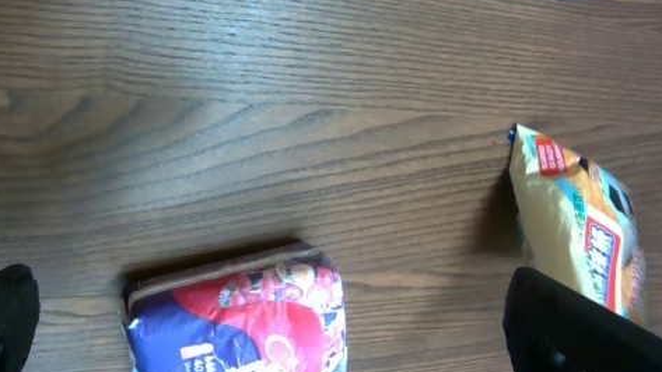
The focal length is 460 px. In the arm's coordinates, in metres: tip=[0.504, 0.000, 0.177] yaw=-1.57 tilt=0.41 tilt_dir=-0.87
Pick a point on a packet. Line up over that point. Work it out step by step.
Packet: at (240, 318)
Where the gripper would land: (164, 127)
Error right in the picture ≈ 0.030 m
Error up in the picture ≈ -0.095 m
Picture right, in the arm's axes = (cos(yaw), sin(yaw)) = (cos(-1.57), sin(-1.57)) = (0.001, -1.000)
Picture up, in the arm's axes = (-sin(yaw), cos(yaw)) = (1.000, 0.001)
Move = error right · picture right + error up · picture up = 0.030 · (0.001, -1.000) + (-0.095) · (1.000, 0.001) = (-0.095, -0.030) m
Target = tip + move = (0.504, 0.000) + (-0.095, -0.030) = (0.409, -0.030) m
Length of the move = √((-0.095)² + (-0.030)²) = 0.100 m
Already lined up (within 0.02 m)? 0.100 ≥ 0.02, so no
